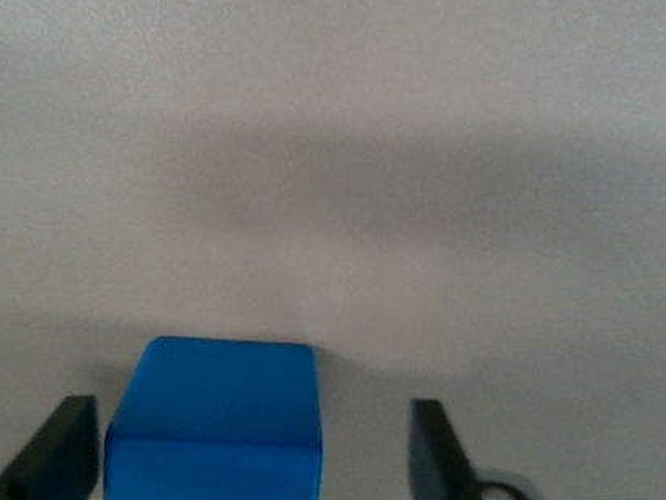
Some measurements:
* **TCP lateral offset to the blue block @ [211, 453]:** left: 0.9 cm
* **depth at the blue block @ [211, 453]:** 13.7 cm
